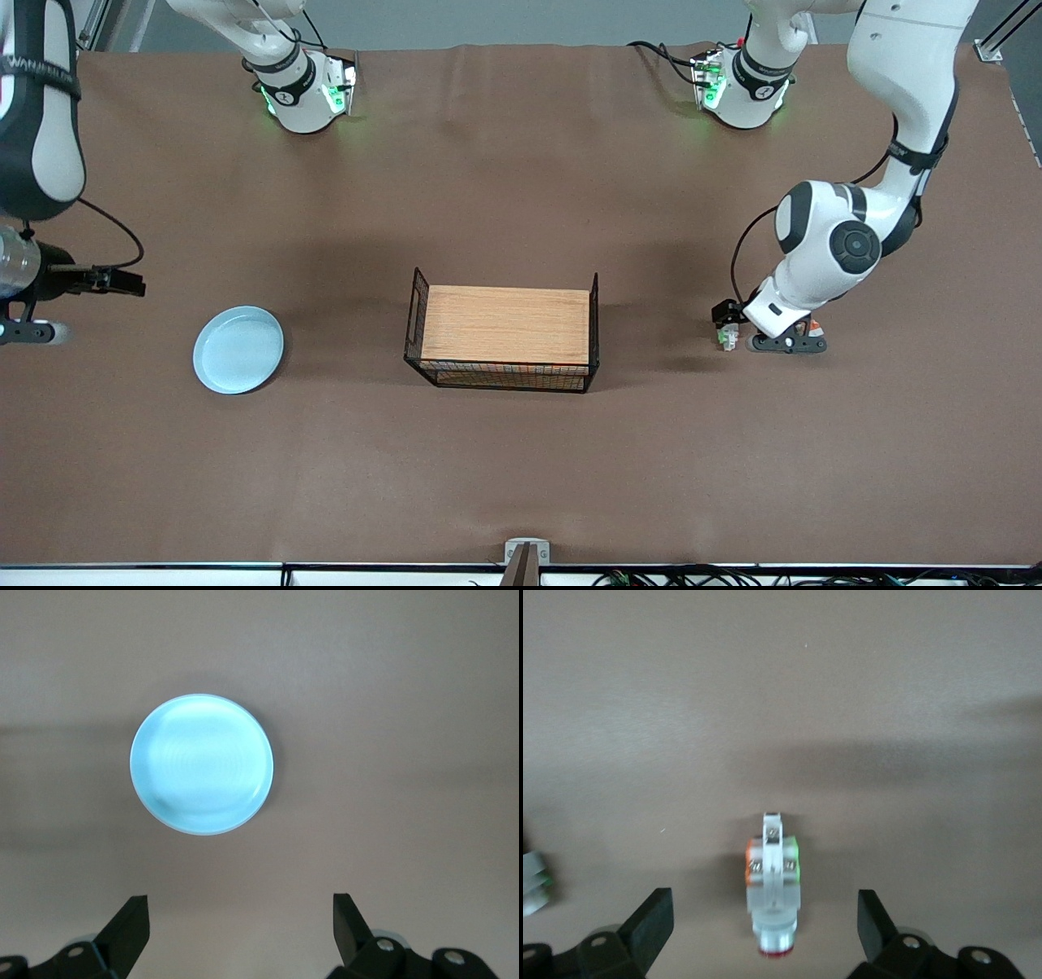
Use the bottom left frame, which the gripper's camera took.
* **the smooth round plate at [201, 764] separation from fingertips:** 11.2 in
